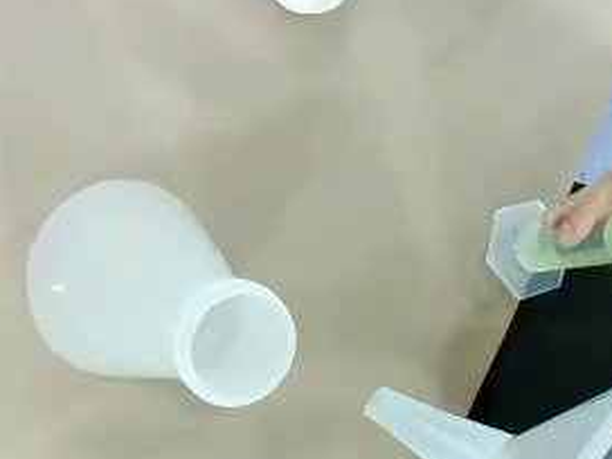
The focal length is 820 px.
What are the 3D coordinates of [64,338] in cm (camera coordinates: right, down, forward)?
(-12.8, 5.4, 41.4)

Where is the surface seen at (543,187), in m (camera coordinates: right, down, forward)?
(0.178, -0.034, 0.600)

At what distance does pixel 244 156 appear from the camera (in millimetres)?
476

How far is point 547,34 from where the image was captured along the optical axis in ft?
1.908

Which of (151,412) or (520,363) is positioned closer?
(151,412)

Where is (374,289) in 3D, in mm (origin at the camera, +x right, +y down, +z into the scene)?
(45, 39, 534)

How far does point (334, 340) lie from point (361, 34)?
195 mm

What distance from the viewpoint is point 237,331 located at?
0.990 feet

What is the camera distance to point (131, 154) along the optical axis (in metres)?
0.443

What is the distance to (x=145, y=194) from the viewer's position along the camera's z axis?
0.437 metres

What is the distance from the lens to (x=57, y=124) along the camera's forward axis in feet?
1.380

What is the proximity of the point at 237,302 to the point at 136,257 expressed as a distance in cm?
7.6

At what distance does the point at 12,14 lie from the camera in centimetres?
40.0

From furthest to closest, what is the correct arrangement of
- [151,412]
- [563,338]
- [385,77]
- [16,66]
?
[563,338] → [385,77] → [151,412] → [16,66]

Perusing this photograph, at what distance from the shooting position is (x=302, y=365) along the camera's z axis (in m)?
0.513

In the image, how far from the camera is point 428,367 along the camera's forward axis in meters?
0.565

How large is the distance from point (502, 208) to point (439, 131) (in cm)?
8.3

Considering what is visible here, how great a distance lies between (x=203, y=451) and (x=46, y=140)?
20.6 cm

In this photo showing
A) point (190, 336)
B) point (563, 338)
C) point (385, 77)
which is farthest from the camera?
point (563, 338)

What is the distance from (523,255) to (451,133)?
3.86 inches

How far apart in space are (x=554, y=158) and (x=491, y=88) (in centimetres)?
8.4

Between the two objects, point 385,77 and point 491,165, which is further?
point 491,165
